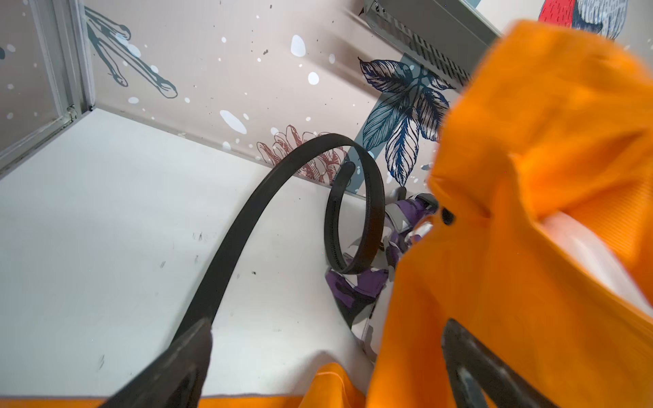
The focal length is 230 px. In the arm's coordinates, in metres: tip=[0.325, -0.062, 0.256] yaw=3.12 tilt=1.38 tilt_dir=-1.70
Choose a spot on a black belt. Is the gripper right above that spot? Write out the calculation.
Black belt: pixel (205, 303)
Spot straight below the gripper: below the image
Gap right in the image ≈ -0.051 m
Gap up in the image ≈ 0.109 m
Image right, in the arm's axes = (cos(yaw), sin(yaw)) = (cos(3.12), sin(3.12)) = (-1.000, 0.022)
Image up, in the arm's axes = (-sin(yaw), cos(yaw)) = (-0.022, -1.000)
Move = gap right * image right + gap up * image up = -0.051 * (-1.000, 0.022) + 0.109 * (-0.022, -1.000) = (0.049, -0.110) m
Target = tip + move = (0.325, -0.062) + (0.049, -0.110) = (0.374, -0.172) m
Length of the move = sqrt(0.049^2 + (-0.110)^2) = 0.120 m
Lined up (within 0.02 m)? 0.120 >= 0.02, so no
